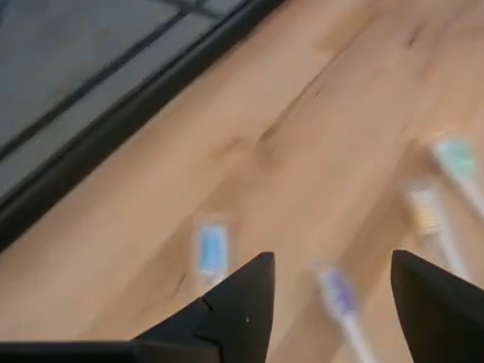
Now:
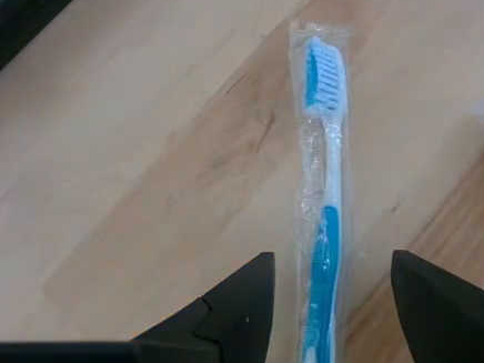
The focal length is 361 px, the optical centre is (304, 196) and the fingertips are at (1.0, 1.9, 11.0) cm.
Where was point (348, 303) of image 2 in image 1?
out of view
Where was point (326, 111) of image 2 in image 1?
[214, 270]
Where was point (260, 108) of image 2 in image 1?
[175, 270]
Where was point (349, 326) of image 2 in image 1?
out of view
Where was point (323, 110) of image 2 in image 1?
[211, 269]
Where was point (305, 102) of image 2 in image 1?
[200, 266]
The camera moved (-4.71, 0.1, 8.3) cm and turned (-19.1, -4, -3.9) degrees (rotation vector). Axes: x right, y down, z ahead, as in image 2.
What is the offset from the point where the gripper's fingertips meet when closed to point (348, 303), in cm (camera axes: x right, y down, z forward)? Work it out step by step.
In image 1: out of view, so can't triangulate
Depth ≈ 12.8 cm
Right of the camera = (x - centre x) × depth / focal length = (348 - 304) × 12.8 / 361 = 1.6 cm
Down from the camera = (y - centre y) × depth / focal length = (303 - 196) × 12.8 / 361 = 3.8 cm
From the fingertips = (right, down, depth) - fingertips = (1.6, 3.8, 12.8) - (1.0, 1.9, 11.0) = (0.6, 1.9, 1.8) cm
Between the fingers? no
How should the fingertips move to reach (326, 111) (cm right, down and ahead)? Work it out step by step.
In image 1: (214, 270)
Lens distortion: small
Corrected for the turn = (214, 270) rotated by (19.1, 4, 3.9) degrees = (241, 143)
Parallax in x = 241 - 326 = -85 px
Pixels from centre = 241 - 304 = -63 px
Depth = (focal length × move right - pixels from centre × move ahead) / parallax = (361 × (-4.71) - (-63) × 8.3) / (-85) = (-1700.31 - (-522.9)) / (-85) = -1177.41 / (-85) = 13.9 cm
Right of the camera = (x - centre x) × depth / focal length = (326 - 304) × 13.9 / 361 = 0.8 cm
Down from the camera = (y - centre y) × depth / focal length = (111 - 196) × 13.9 / 361 = -3.3 cm
From the fingertips = (right, down, depth) - fingertips = (0.8, -3.3, 13.9) - (1.0, 1.9, 11.0) = (-0.2, -5.2, 2.9) cm
Between the fingers? no
